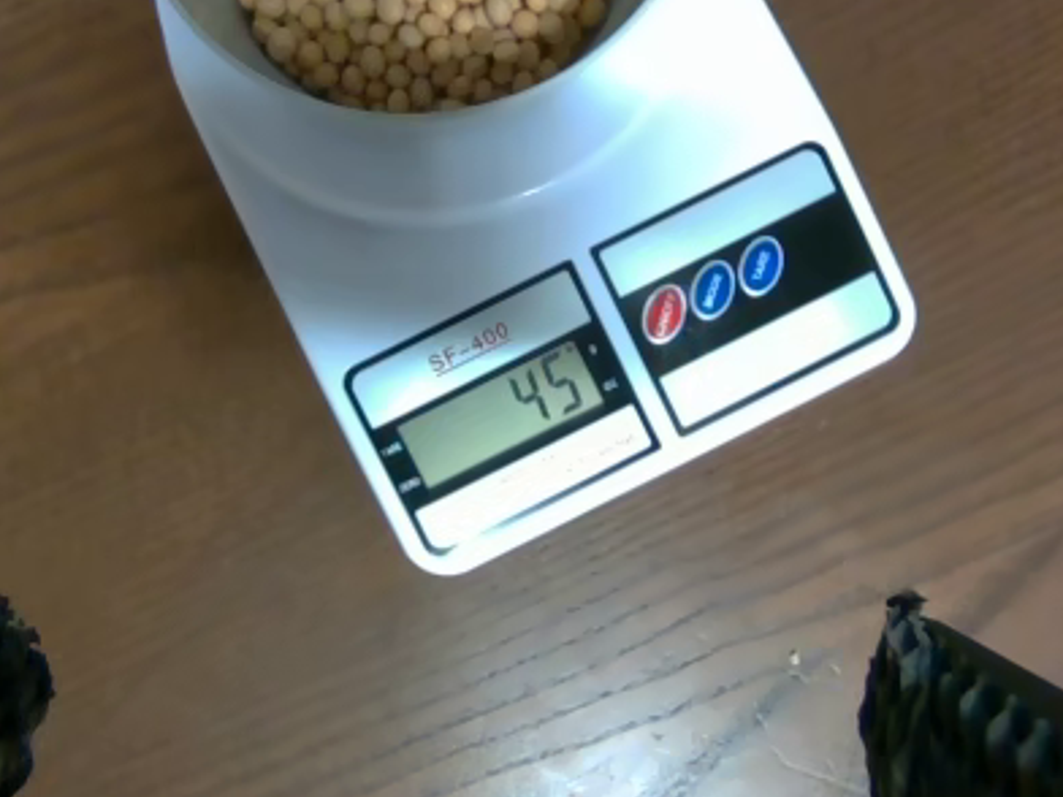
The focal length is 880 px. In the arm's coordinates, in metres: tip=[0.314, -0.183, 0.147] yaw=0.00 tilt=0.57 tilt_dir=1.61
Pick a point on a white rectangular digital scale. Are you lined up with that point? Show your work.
White rectangular digital scale: at (397, 275)
Going straight down, the gripper lands at: (467, 543)
Error right in the picture ≈ -0.019 m
Error up in the picture ≈ 0.069 m
Picture right, in the arm's axes = (cos(yaw), sin(yaw)) = (cos(0.00), sin(0.00)) = (1.000, 0.000)
Picture up, in the arm's axes = (-sin(yaw), cos(yaw)) = (0.000, 1.000)
Move = error right × picture right + error up × picture up = -0.019 × (1.000, 0.000) + 0.069 × (0.000, 1.000) = (-0.019, 0.069) m
New position = tip + move = (0.314, -0.183) + (-0.019, 0.069) = (0.295, -0.114) m
Distance to move = √((-0.019)² + 0.069²) = 0.072 m
Lined up (within 0.02 m)? 0.072 ≥ 0.02, so no
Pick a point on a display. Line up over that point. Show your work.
Display: at (519, 397)
Going straight down, the gripper lands at: (467, 543)
Error right in the picture ≈ 0.013 m
Error up in the picture ≈ 0.038 m
Picture right, in the arm's axes = (cos(yaw), sin(yaw)) = (cos(0.00), sin(0.00)) = (1.000, 0.000)
Picture up, in the arm's axes = (-sin(yaw), cos(yaw)) = (0.000, 1.000)
Move = error right × picture right + error up × picture up = 0.013 × (1.000, 0.000) + 0.038 × (0.000, 1.000) = (0.013, 0.038) m
New position = tip + move = (0.314, -0.183) + (0.013, 0.038) = (0.327, -0.145) m
Distance to move = √(0.013² + 0.038²) = 0.040 m
Lined up already (within 0.02 m)? 0.040 ≥ 0.02, so no
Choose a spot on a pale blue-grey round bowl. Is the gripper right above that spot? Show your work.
Pale blue-grey round bowl: at (427, 9)
Going straight down, the gripper lands at: (467, 543)
Error right in the picture ≈ -0.010 m
Error up in the picture ≈ 0.125 m
Picture right, in the arm's axes = (cos(yaw), sin(yaw)) = (cos(0.00), sin(0.00)) = (1.000, 0.000)
Picture up, in the arm's axes = (-sin(yaw), cos(yaw)) = (0.000, 1.000)
Move = error right × picture right + error up × picture up = -0.010 × (1.000, 0.000) + 0.125 × (0.000, 1.000) = (-0.010, 0.125) m
New position = tip + move = (0.314, -0.183) + (-0.010, 0.125) = (0.304, -0.058) m
Distance to move = √((-0.010)² + 0.125²) = 0.125 m
Lined up (within 0.02 m)? 0.125 ≥ 0.02, so no
